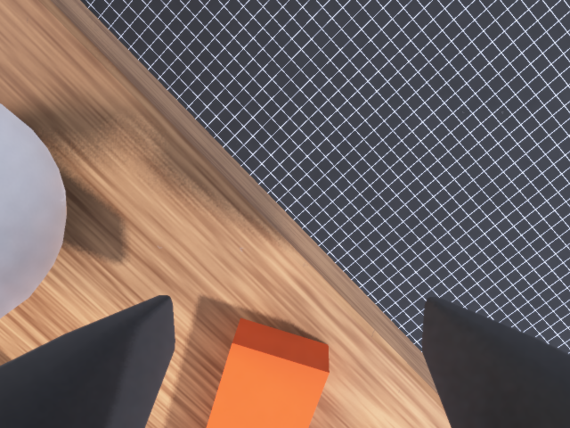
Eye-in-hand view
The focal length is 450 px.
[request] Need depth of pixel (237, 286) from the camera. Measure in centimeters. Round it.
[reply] Approx. 15 centimeters.
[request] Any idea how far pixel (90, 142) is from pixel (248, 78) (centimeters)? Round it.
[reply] Approx. 64 centimeters.
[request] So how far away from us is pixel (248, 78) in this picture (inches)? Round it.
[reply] Approx. 30 inches.
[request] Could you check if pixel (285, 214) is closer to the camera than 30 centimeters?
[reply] Yes.
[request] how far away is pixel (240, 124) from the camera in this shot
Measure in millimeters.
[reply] Approx. 773 millimeters.
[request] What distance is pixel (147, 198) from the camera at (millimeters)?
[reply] Approx. 144 millimeters.
